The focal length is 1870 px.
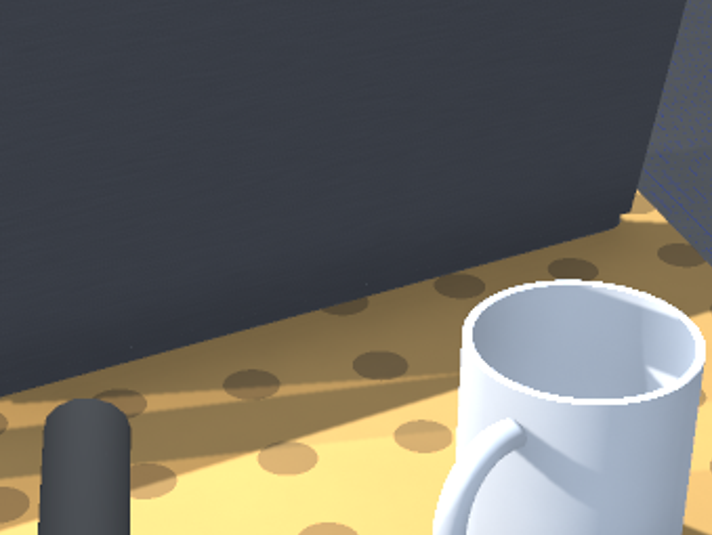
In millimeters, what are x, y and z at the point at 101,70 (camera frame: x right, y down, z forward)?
(-85, -66, 633)

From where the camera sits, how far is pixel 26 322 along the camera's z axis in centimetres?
68.4

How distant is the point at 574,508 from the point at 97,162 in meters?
0.210

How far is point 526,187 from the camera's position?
2.565ft

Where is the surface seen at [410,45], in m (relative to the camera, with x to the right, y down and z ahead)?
(0.020, -0.082, 0.698)

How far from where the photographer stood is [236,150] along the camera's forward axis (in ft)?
2.250

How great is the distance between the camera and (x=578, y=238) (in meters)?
0.822

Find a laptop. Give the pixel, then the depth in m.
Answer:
(284, 95), 0.682 m

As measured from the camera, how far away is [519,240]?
0.801 metres

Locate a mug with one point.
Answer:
(570, 462)

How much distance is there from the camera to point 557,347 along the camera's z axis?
0.626 meters

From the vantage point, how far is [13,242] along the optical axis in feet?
2.161

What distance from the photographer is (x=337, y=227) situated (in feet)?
2.421
